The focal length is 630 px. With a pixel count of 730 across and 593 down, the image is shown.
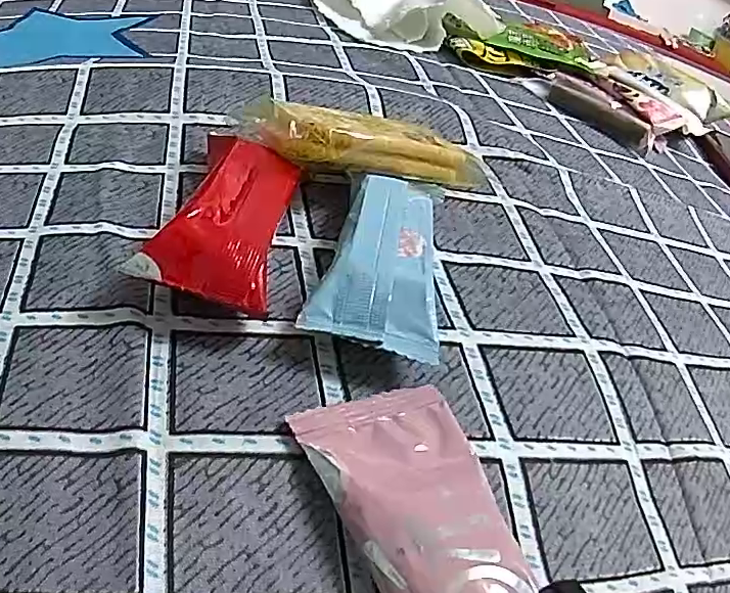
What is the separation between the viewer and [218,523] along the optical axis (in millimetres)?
119

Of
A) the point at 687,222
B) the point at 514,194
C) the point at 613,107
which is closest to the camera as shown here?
the point at 514,194

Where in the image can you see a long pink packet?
(431,582)

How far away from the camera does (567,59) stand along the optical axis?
1.271 ft

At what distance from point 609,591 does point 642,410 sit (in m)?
0.065

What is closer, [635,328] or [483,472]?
[483,472]

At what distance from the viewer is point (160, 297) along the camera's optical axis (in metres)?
0.163

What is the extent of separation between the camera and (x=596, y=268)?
230 millimetres

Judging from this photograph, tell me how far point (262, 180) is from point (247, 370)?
2.46 inches

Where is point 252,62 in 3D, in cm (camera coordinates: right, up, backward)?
(-5.2, 11.9, -29.8)

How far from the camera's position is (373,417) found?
0.145 meters

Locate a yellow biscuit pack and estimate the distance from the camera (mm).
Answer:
[365,141], 210 mm

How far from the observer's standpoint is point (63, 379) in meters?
0.135

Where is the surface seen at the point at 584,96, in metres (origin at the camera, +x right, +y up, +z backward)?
(0.136, 0.125, -0.358)

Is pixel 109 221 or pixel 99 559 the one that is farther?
pixel 109 221

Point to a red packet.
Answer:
(222, 223)

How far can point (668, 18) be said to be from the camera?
241.0 cm

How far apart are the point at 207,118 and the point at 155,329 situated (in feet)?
0.387

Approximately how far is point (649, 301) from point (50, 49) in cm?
30.0

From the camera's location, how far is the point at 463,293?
196mm

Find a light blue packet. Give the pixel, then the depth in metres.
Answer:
[380, 269], 0.171 metres
